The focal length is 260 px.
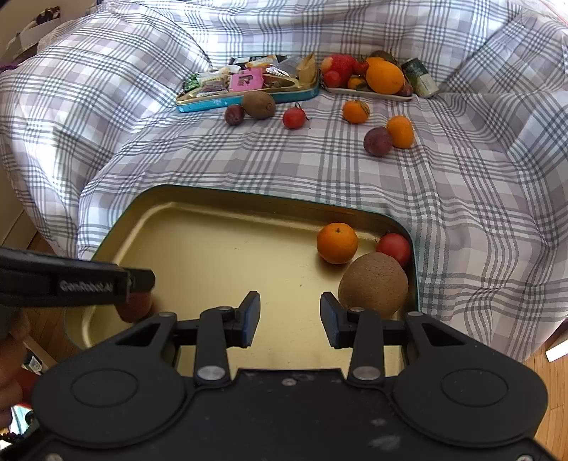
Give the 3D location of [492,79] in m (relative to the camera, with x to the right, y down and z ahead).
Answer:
(0.374, -0.283, 0.319)

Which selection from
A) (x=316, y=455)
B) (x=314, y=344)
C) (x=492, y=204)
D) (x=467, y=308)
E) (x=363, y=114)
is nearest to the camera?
(x=316, y=455)

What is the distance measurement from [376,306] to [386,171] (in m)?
0.18

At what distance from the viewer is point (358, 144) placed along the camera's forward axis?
0.34 metres

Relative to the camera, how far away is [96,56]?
13.94 inches

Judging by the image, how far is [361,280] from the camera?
201 millimetres

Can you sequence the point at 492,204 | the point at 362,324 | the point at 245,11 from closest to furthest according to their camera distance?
the point at 362,324, the point at 492,204, the point at 245,11

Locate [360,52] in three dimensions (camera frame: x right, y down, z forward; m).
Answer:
(0.168, -0.426, 0.508)

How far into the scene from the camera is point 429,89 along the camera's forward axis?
18.11 inches

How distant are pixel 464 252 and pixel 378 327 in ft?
0.67

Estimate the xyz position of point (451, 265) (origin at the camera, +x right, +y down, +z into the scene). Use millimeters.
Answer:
(159, 33, 225)

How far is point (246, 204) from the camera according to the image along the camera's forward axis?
284mm

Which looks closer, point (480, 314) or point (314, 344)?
point (314, 344)

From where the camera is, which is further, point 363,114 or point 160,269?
point 363,114

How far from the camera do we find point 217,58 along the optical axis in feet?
1.90

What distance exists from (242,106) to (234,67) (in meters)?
0.20

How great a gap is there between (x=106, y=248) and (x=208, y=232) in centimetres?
12.1

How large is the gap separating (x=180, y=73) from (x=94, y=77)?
0.23 m

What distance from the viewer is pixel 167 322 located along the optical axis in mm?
79

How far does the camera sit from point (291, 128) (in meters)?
0.38

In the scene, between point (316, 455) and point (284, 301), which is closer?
point (316, 455)

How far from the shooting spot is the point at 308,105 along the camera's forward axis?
17.10 inches

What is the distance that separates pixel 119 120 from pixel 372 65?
1.722 feet
